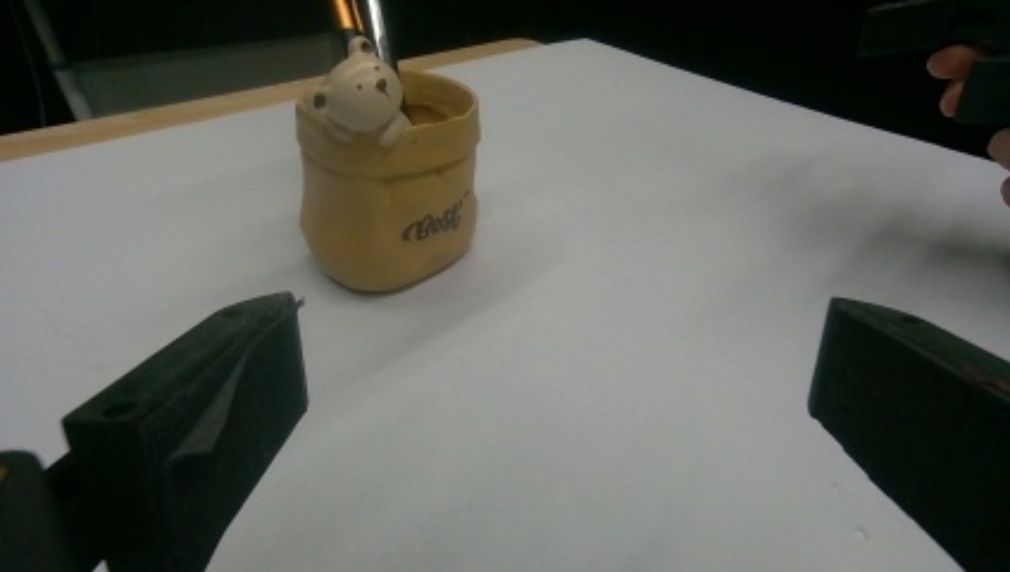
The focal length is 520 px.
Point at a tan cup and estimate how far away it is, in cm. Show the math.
Location: (387, 196)
Edges: (304, 185), (473, 178)
Span in pixels = √((473 - 304)² + (185 - 178)²) = 169 px
Actual span ≈ 7.3 cm
Depth = focal length × actual span / span in pixels = 520 × 7.3 / 169 = 22.5 cm
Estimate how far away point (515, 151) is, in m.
0.370
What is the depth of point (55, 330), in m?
0.209
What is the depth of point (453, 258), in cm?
25.6
